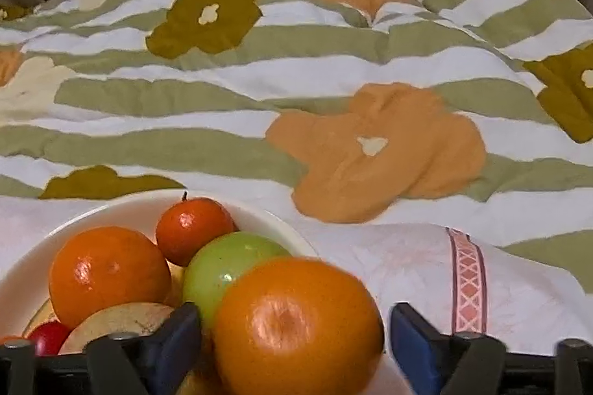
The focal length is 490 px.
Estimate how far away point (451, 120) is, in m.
0.589
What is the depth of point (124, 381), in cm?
7.7
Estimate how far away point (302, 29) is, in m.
0.745
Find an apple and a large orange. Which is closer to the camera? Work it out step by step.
Apple: at (224, 259), depth ≈ 20.2 cm
Large orange: at (296, 330), depth ≈ 12.8 cm
Depths: 12.8 < 20.2
Answer: large orange
